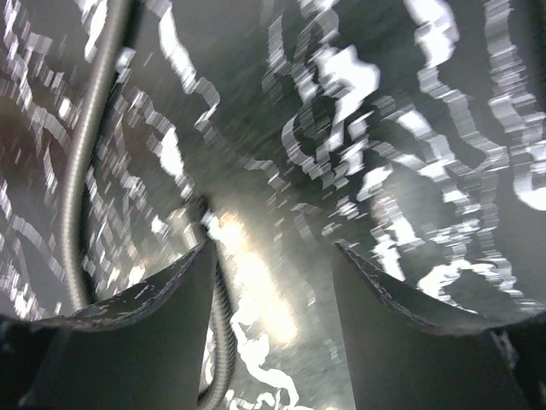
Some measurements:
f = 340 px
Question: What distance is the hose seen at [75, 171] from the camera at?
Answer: About 24.1 centimeters

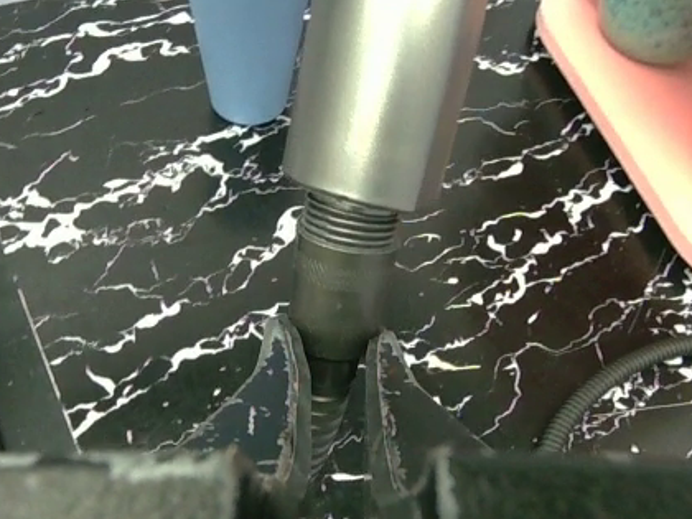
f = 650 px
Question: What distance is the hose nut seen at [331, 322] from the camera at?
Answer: About 13.0 centimeters

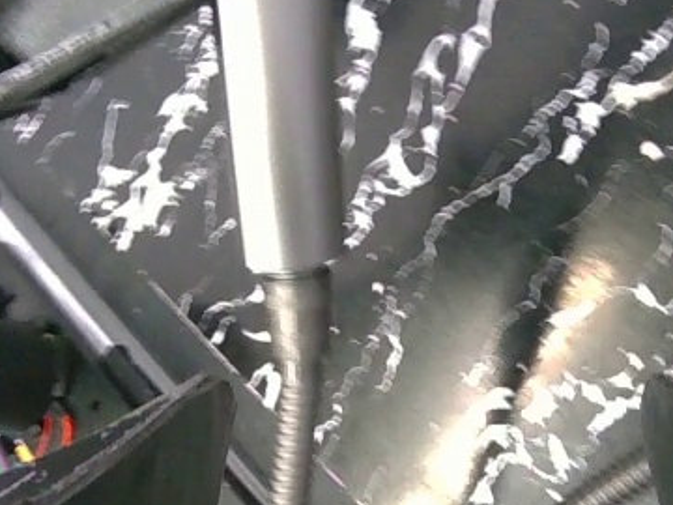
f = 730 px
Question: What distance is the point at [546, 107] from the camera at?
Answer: About 30.6 centimeters

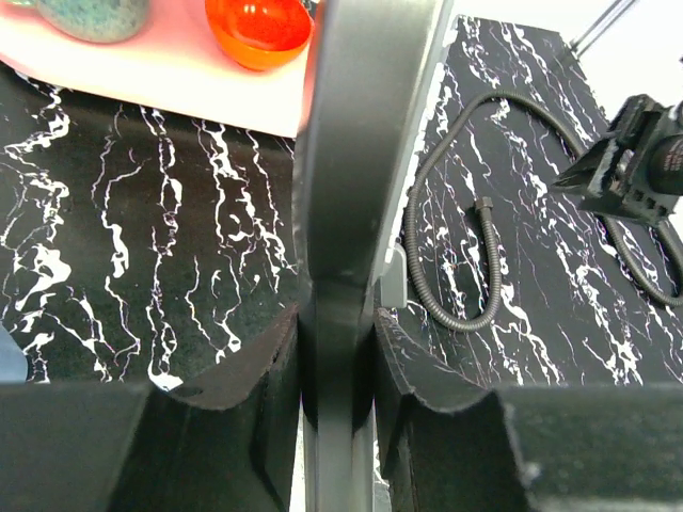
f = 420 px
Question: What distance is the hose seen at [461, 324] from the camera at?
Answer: About 45.4 centimeters

